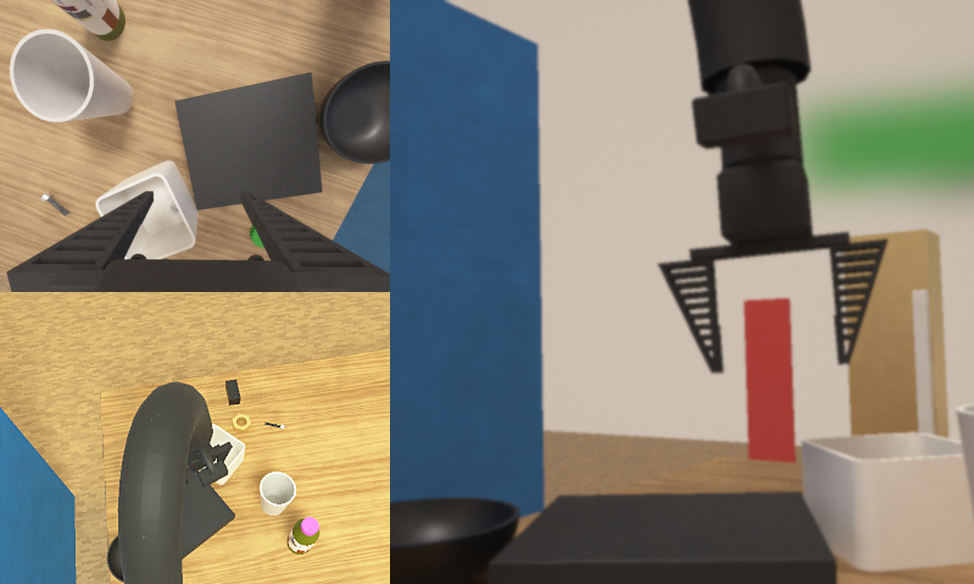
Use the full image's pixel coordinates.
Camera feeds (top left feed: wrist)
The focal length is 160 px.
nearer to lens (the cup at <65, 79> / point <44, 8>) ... The cup at <65, 79>.
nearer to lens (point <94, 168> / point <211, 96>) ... Point <211, 96>.
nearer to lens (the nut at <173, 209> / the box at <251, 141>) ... The box.
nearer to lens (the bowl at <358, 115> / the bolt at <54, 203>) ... The bowl.
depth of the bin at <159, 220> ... 23.9 centimeters.
